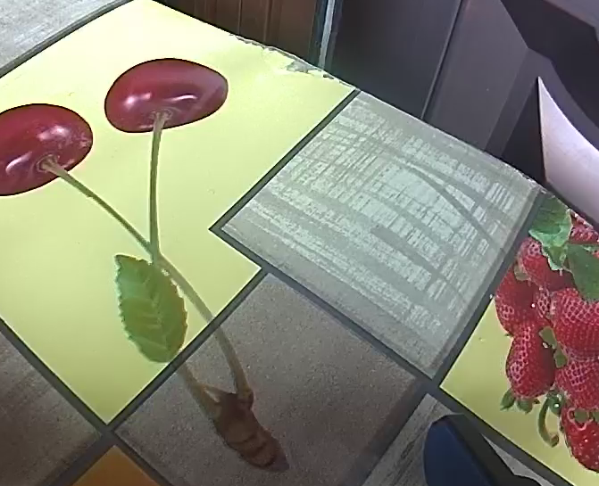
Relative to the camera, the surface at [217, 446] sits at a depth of 10.8cm.
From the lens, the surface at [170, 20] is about 19.6cm away.
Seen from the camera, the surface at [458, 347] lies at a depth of 12.9cm.
